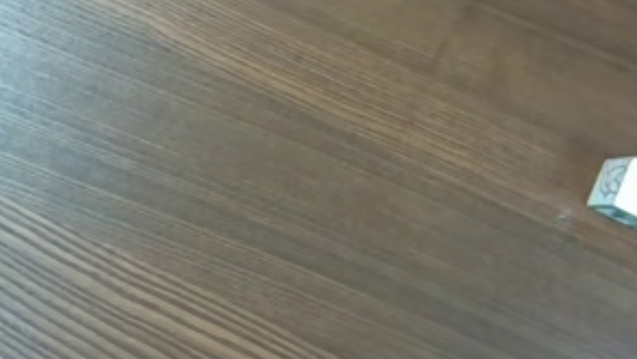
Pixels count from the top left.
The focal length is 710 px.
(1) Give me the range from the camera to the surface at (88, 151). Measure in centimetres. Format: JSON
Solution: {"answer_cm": 39.6}
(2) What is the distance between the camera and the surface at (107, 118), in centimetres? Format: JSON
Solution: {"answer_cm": 39.9}
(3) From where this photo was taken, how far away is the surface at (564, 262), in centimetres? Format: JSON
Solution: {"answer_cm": 44.2}
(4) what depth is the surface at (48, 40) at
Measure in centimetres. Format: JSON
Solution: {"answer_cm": 39.6}
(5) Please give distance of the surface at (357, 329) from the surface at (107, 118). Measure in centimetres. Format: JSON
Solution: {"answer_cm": 19.0}
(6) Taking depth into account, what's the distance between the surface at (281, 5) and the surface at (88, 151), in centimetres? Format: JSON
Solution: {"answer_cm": 14.4}
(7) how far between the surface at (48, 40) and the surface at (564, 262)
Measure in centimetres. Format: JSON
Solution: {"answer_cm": 33.0}
